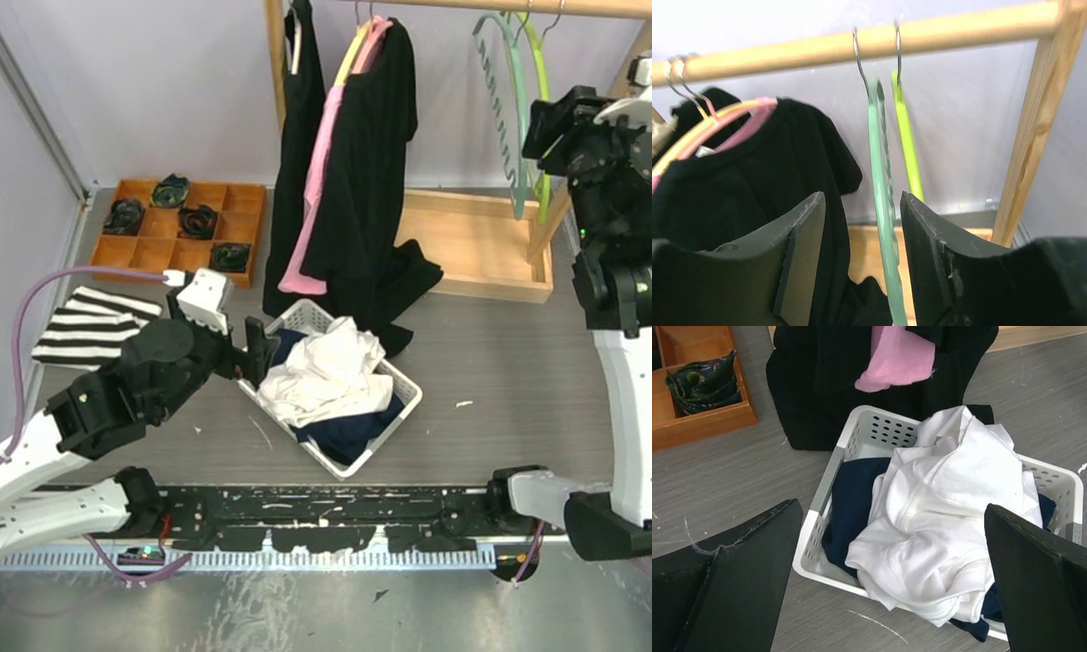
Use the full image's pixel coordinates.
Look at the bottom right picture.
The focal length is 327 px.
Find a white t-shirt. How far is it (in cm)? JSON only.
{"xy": [947, 513], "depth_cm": 32.5}
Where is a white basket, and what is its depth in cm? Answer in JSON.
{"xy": [818, 520], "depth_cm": 34.9}
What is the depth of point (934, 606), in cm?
27.4
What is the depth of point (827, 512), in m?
0.38
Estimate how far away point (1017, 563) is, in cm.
11.0
